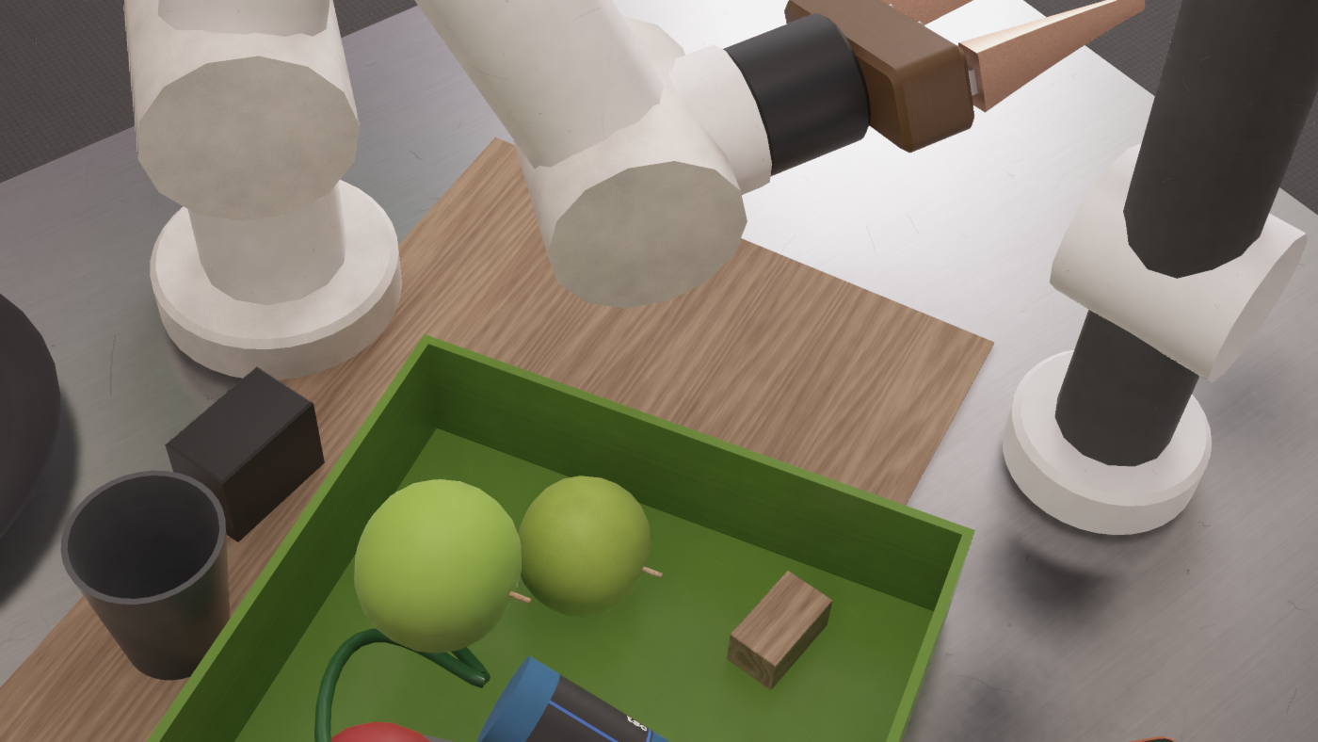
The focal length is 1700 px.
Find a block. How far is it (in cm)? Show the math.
Pixel: (250, 449)
Opposite edges: (213, 403), (290, 493)
Size in the image = √((290 - 213)² + (493 - 403)²) = 118 px
Physical size ≈ 6.4 cm
Depth = focal length × physical size / size in the image = 1700 × 6.4 / 118 = 92.2 cm
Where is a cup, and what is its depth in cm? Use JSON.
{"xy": [149, 558], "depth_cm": 84.5}
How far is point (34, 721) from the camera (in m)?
0.82
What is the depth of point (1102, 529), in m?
0.91
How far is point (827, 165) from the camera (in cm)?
109.5
